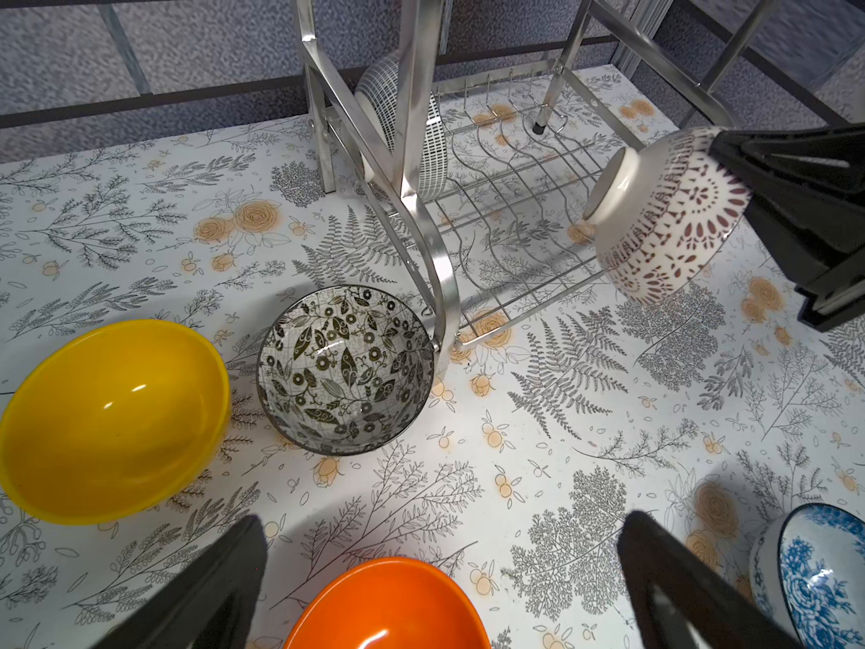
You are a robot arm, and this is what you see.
**Question:** Is 20 centimeters more than the distance from the fingertips to the yellow bowl at pixel <114, 420>?
**Answer:** No.

**Question:** Tell me whether the orange bowl at pixel <392, 604> is left or right of the end effector.
**Answer:** Left.

**Question:** What left-right and up-down translation of the end effector aligns it with the dish rack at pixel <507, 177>, leaving depth alone?
**Answer:** Right 8.7 centimeters, up 3.3 centimeters.

**Question:** How distant is the white lattice bowl at pixel <377, 86> from the gripper fingertips?
**Answer:** 28.2 centimeters.

**Question:** What advance is still needed to bring the fingertips level with the orange bowl at pixel <392, 604>?
**Answer:** 6.2 centimeters.

**Question:** Give the along-axis distance from the fingertip plane to the dish rack.
**Answer:** 43.0 centimeters.

**Question:** Which way should the end effector shift to line up with the dark floral bowl at pixel <345, 359>, left or right?
**Answer:** Left.

